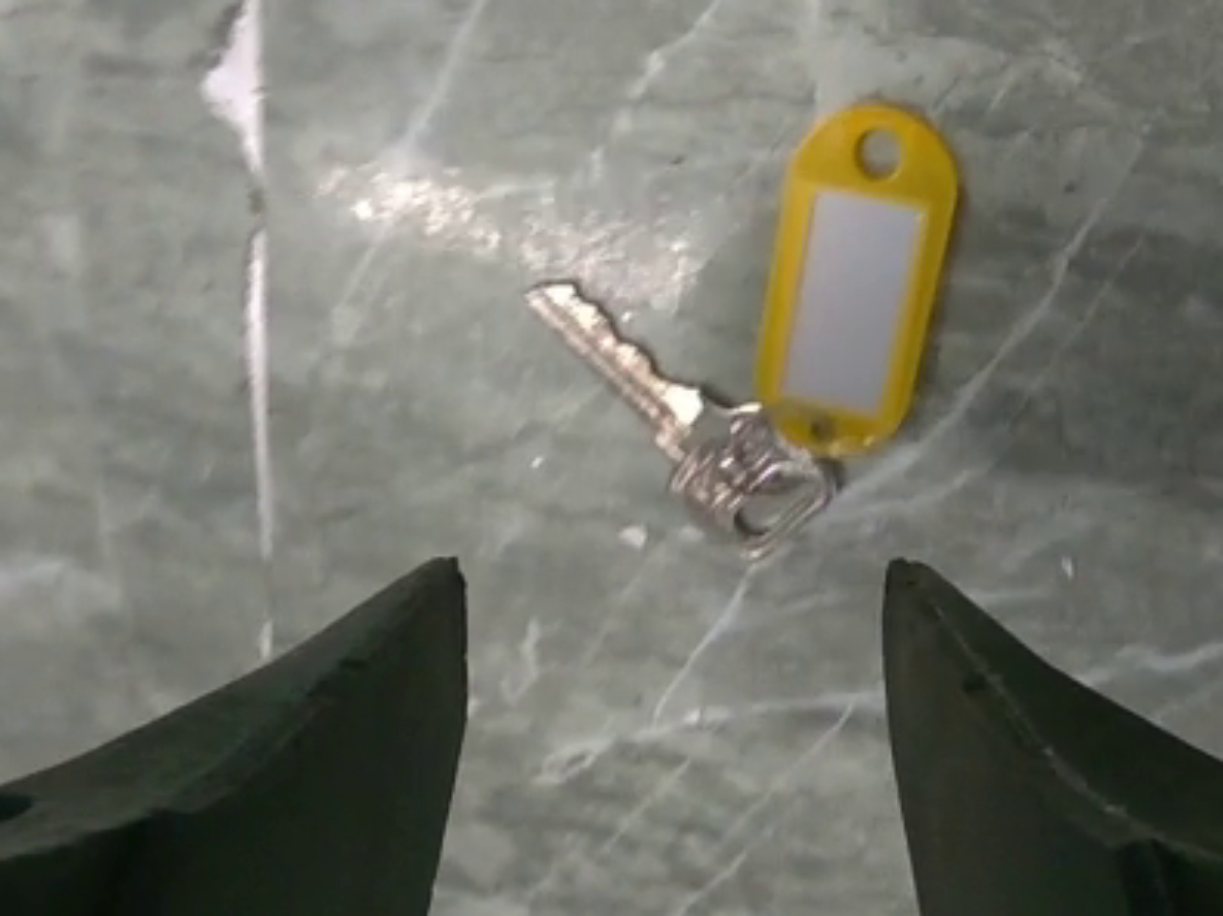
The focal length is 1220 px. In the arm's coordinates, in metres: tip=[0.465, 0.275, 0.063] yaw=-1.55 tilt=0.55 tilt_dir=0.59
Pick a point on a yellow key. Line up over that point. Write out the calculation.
Yellow key: pixel (871, 181)
Going straight down, the gripper lands at: (761, 463)
Offset right in the image ≈ 0.015 m
Offset up in the image ≈ 0.045 m
Image right, in the arm's axes = (cos(yaw), sin(yaw)) = (cos(-1.55), sin(-1.55)) = (0.021, -1.000)
Image up, in the arm's axes = (-sin(yaw), cos(yaw)) = (1.000, 0.021)
Move = offset right × image right + offset up × image up = 0.015 × (0.021, -1.000) + 0.045 × (1.000, 0.021) = (0.045, -0.014) m
Target = tip + move = (0.465, 0.275) + (0.045, -0.014) = (0.510, 0.261) m
Length of the move = √(0.045² + (-0.014)²) = 0.047 m
Lined up before the move (within 0.02 m)? 0.047 ≥ 0.02, so no
